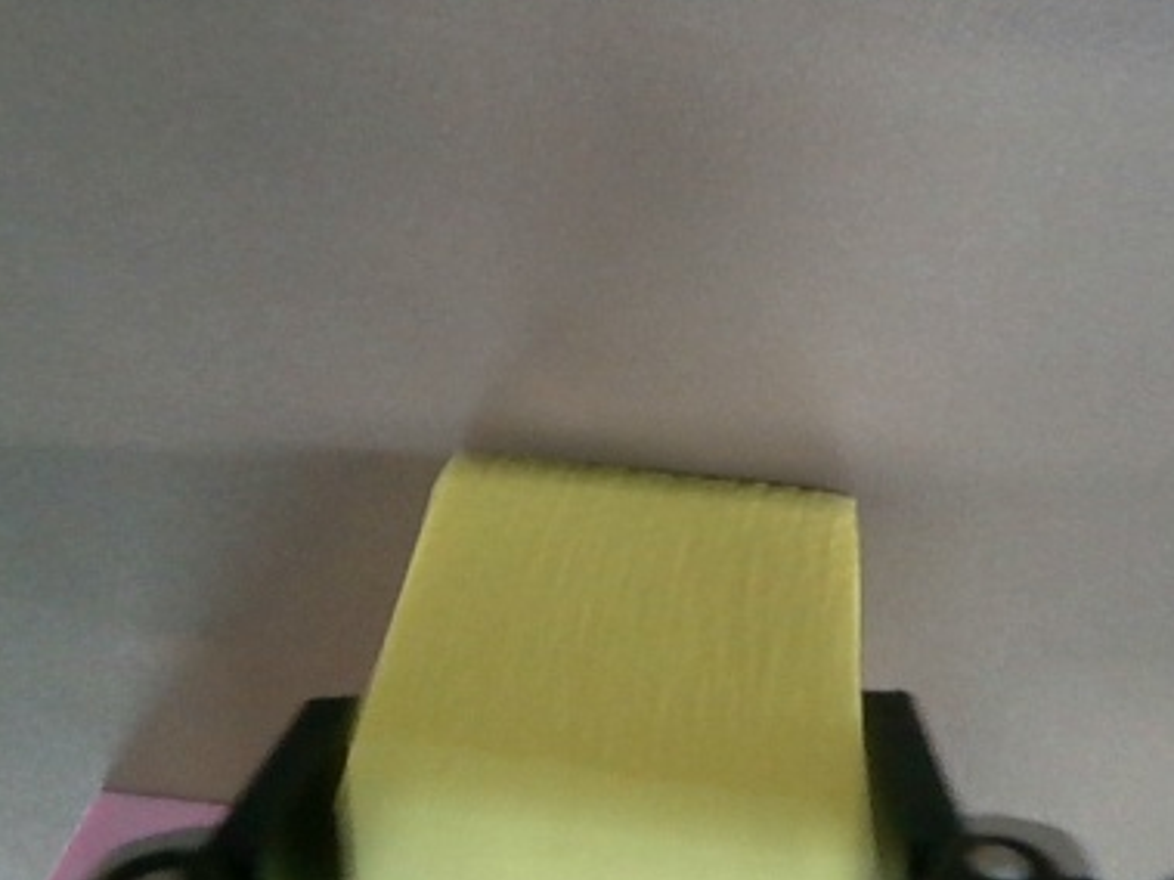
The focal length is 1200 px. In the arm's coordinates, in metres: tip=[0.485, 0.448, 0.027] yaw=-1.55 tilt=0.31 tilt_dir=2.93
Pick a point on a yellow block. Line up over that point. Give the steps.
Yellow block: at (621, 646)
Spot straight below the gripper: (609, 741)
Offset right in the image ≈ 0.003 m
Offset up in the image ≈ 0.021 m
Image right, in the arm's axes = (cos(yaw), sin(yaw)) = (cos(-1.55), sin(-1.55)) = (0.021, -1.000)
Image up, in the arm's axes = (-sin(yaw), cos(yaw)) = (1.000, 0.021)
Move = offset right × image right + offset up × image up = 0.003 × (0.021, -1.000) + 0.021 × (1.000, 0.021) = (0.021, -0.003) m
Target = tip + move = (0.485, 0.448) + (0.021, -0.003) = (0.506, 0.445) m
Distance to move = √(0.021² + (-0.003)²) = 0.021 m
Lined up to begin with (within 0.02 m)? 0.021 ≥ 0.02, so no
